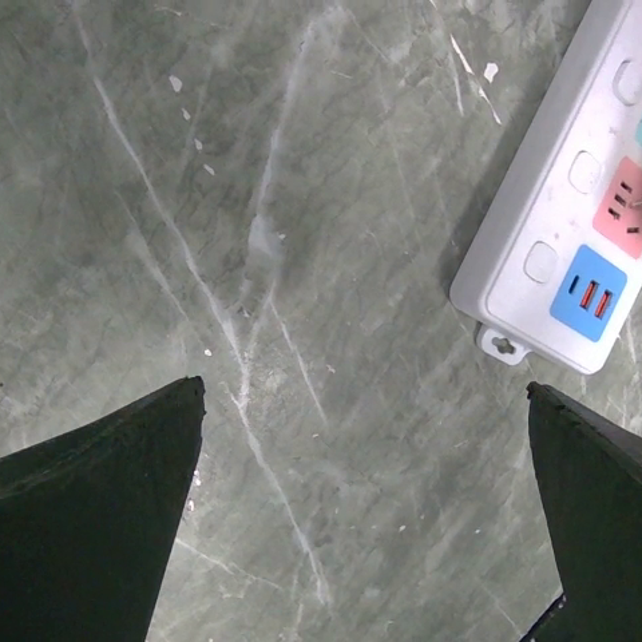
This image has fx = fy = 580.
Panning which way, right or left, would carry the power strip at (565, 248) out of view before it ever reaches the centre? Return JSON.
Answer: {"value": "left"}
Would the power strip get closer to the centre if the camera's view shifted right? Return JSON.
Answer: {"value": "yes"}
